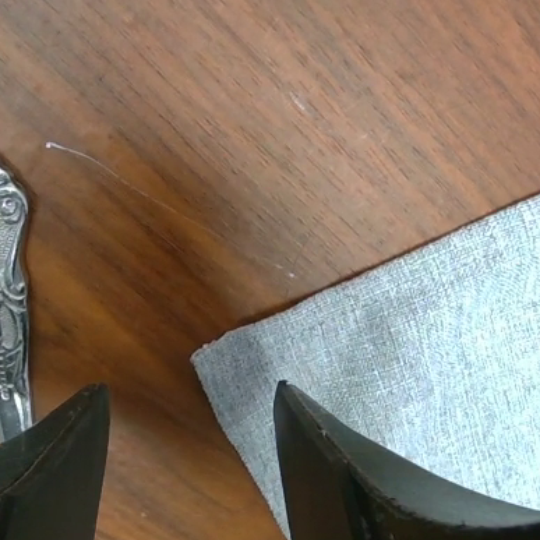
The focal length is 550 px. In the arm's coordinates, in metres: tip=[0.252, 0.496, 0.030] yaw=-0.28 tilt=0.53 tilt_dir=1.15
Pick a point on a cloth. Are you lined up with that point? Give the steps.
Cloth: pixel (473, 355)
Going straight down, the gripper lands at: (187, 377)
Error right in the image ~ 0.086 m
Error up in the image ~ 0.004 m
Image right, in the arm's axes = (cos(yaw), sin(yaw)) = (cos(-0.28), sin(-0.28)) = (0.961, -0.276)
Image up, in the arm's axes = (-sin(yaw), cos(yaw)) = (0.276, 0.961)
Move = error right * image right + error up * image up = 0.086 * (0.961, -0.276) + 0.004 * (0.276, 0.961) = (0.084, -0.020) m
Goal = tip + move = (0.252, 0.496) + (0.084, -0.020) = (0.336, 0.476) m
Distance to move = sqrt(0.084**2 + (-0.020)**2) = 0.086 m
Lined up (within 0.02 m)? 0.086 >= 0.02, so no
